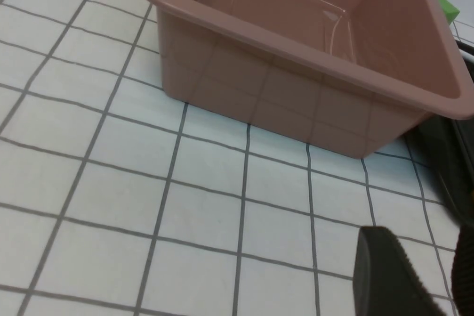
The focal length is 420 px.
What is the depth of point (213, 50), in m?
0.270
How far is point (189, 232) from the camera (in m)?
0.239
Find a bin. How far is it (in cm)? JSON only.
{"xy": [314, 66], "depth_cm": 24.9}
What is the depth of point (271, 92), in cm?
28.8
